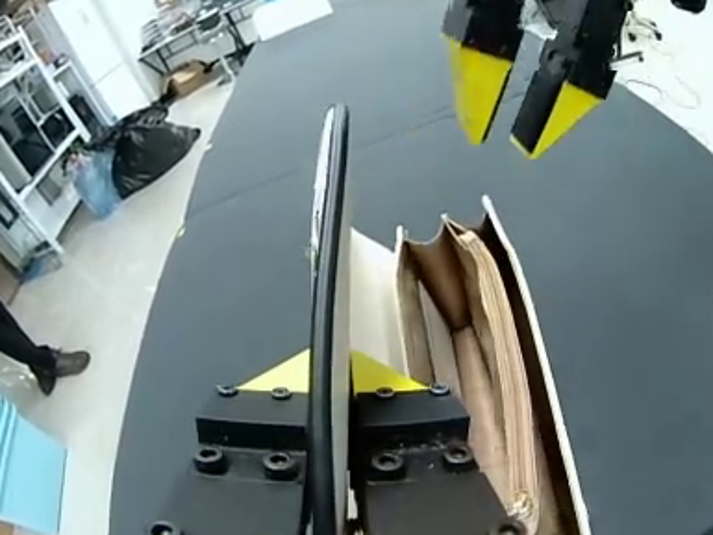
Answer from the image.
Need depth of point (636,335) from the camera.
Approx. 24.0 cm.
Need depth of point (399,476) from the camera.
Approx. 7.1 cm.
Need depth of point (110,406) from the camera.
Approx. 138.5 cm.
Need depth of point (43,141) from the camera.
Approx. 265.3 cm.
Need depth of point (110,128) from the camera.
Approx. 260.5 cm.
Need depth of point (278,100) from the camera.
Approx. 77.1 cm.
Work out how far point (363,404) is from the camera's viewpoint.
Approx. 8.8 cm.
